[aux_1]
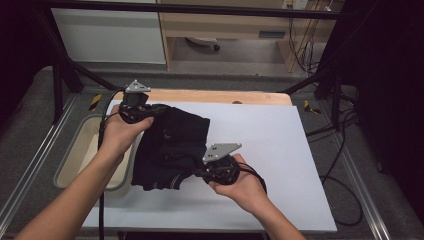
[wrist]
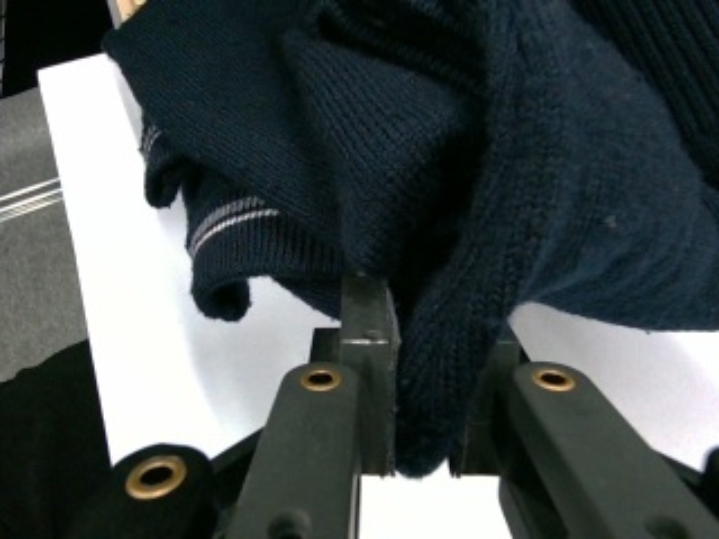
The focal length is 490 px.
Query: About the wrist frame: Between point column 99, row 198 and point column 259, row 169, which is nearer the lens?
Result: Closer: point column 259, row 169
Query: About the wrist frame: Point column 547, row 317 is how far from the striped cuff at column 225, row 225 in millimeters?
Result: Somewhere around 191 mm.
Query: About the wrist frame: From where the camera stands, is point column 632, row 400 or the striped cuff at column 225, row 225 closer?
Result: Should be the striped cuff at column 225, row 225.
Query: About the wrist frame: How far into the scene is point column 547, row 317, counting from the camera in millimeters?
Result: It's roughly 252 mm from the lens.
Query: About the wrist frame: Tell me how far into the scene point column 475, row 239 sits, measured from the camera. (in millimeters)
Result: 77 mm.
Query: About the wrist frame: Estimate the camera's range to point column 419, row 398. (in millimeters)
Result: Estimated at 78 mm.
